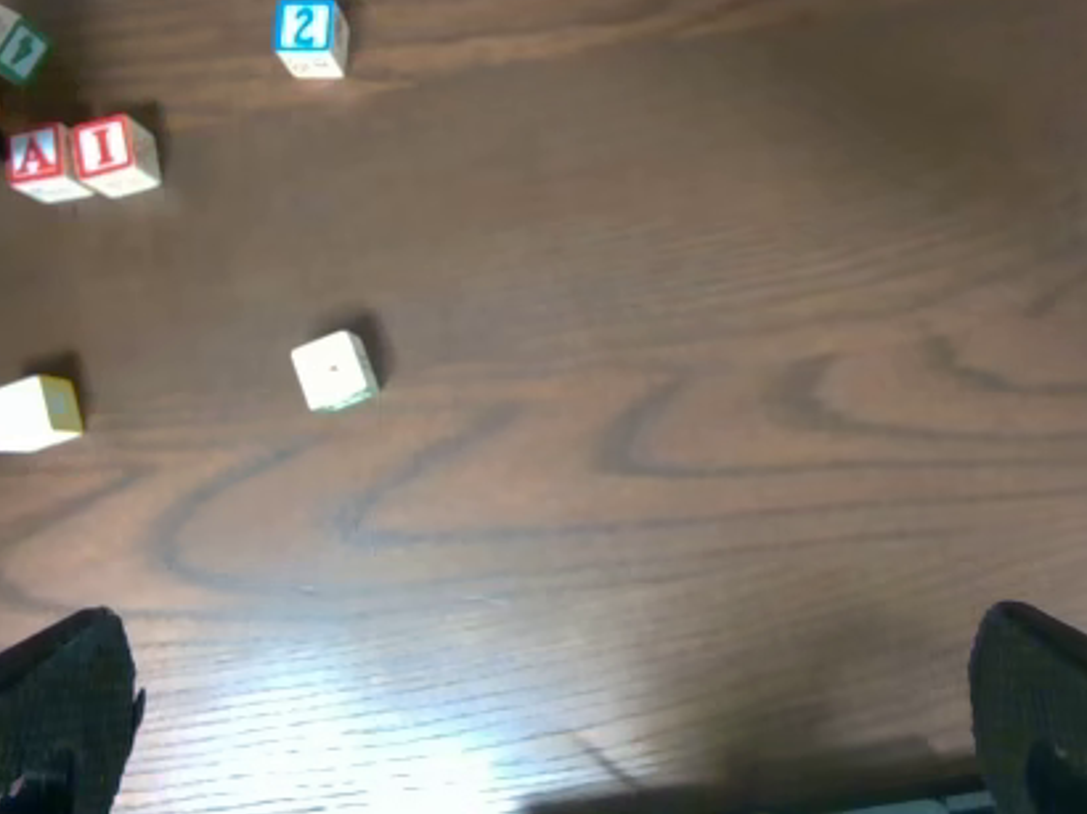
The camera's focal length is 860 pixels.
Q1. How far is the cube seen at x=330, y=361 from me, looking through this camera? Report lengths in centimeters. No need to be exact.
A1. 42 cm

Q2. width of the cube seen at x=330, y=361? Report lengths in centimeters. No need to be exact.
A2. 3 cm

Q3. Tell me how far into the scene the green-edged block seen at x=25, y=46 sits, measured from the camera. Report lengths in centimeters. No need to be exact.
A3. 46 cm

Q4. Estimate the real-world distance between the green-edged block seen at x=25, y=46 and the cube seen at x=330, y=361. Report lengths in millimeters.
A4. 251 mm

